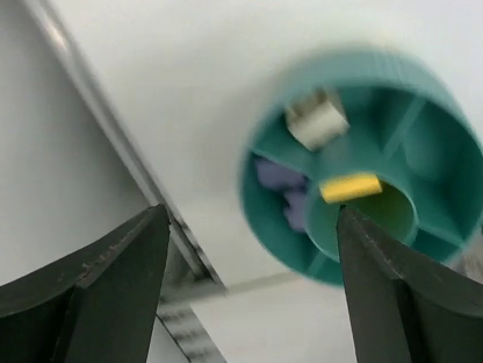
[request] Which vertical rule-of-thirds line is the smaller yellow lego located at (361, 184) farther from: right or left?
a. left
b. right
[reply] a
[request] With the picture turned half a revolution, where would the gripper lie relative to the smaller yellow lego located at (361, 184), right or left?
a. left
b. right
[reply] b
